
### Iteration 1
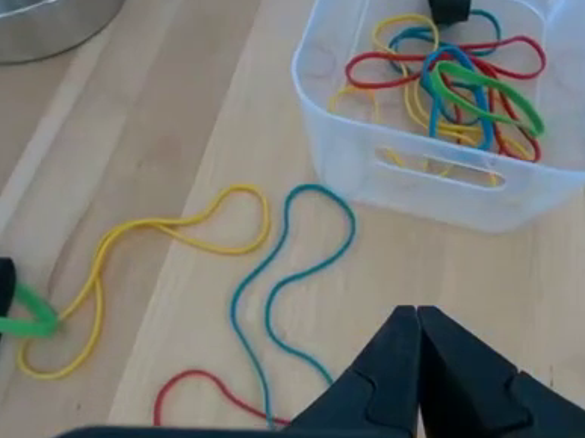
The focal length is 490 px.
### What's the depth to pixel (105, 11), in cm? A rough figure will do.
32 cm.

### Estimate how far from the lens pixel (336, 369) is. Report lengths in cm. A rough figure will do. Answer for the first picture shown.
23 cm.


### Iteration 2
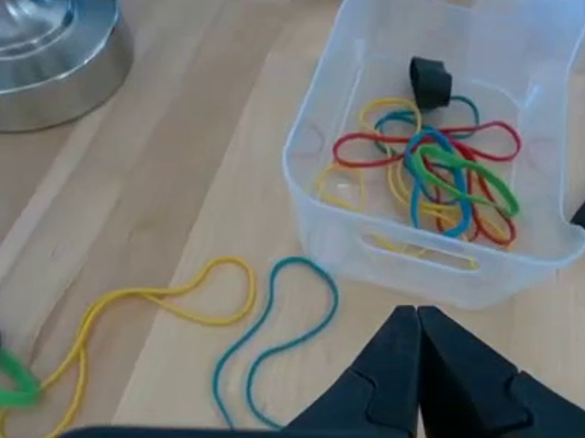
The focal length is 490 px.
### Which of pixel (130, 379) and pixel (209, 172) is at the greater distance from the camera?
Pixel (209, 172).

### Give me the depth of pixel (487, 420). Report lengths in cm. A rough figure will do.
6 cm.


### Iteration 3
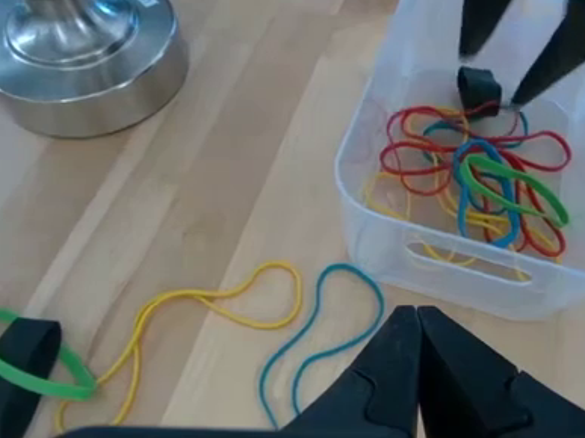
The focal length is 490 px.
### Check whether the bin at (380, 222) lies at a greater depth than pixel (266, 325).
No.


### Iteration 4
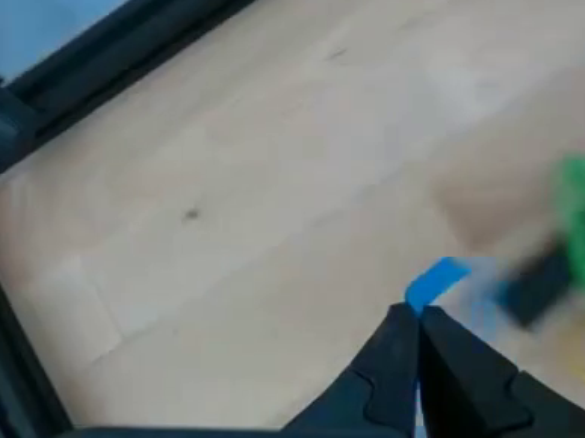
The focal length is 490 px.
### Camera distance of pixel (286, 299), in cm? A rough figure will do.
21 cm.

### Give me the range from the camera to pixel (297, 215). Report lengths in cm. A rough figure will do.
21 cm.

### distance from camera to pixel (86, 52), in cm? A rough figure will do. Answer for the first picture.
31 cm.


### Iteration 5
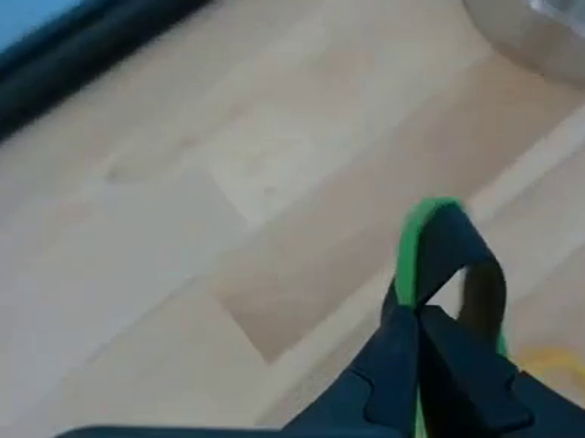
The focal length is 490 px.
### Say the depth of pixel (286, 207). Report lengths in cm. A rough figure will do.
21 cm.

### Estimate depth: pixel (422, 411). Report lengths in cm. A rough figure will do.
9 cm.

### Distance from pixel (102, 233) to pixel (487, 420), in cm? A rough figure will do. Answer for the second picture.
27 cm.

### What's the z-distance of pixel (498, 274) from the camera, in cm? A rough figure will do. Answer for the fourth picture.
19 cm.

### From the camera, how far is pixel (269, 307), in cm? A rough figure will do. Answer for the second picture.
27 cm.

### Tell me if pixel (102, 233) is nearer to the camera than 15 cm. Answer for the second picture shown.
No.

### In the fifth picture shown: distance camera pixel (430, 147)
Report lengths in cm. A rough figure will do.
21 cm.

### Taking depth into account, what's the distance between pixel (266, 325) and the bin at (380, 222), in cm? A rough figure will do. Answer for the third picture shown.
9 cm.

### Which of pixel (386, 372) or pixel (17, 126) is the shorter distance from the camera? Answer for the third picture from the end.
Pixel (386, 372).

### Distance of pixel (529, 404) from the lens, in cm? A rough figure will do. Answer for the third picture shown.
6 cm.

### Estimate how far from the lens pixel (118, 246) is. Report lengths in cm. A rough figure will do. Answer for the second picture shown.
29 cm.

